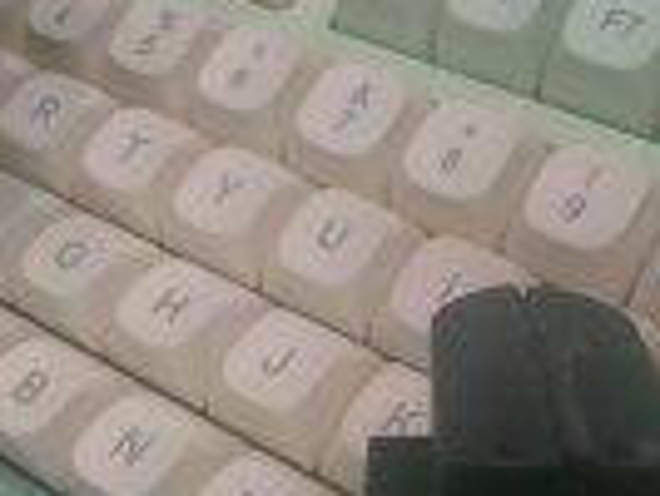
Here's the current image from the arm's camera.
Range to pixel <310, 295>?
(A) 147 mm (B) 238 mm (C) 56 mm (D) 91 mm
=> A
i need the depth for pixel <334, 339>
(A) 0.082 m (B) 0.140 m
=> B
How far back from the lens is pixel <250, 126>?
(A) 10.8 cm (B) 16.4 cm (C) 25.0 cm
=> B
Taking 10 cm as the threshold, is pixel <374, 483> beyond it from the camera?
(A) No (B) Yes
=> A
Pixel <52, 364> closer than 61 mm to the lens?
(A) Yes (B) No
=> B
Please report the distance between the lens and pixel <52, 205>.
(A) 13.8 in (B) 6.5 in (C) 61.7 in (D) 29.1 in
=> B
